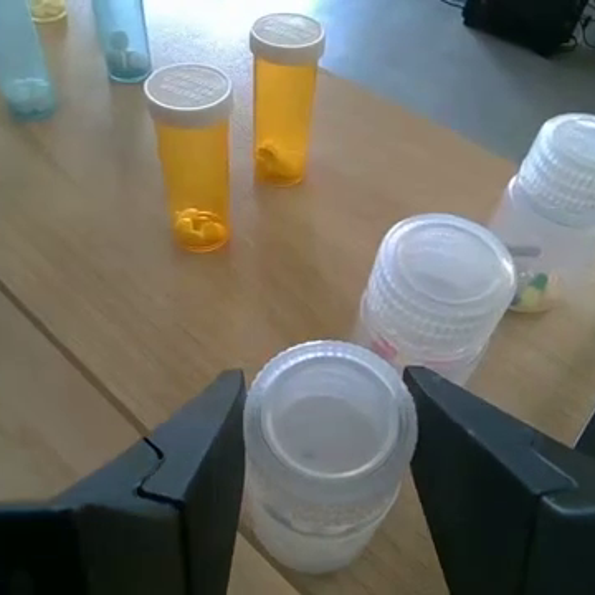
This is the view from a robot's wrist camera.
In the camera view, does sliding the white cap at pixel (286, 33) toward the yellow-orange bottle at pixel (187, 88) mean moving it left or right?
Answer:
Left
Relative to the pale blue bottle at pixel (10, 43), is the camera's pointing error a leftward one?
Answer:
No
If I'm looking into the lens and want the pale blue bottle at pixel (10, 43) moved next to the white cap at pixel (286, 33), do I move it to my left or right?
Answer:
Left
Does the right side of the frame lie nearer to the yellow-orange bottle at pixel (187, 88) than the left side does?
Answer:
No
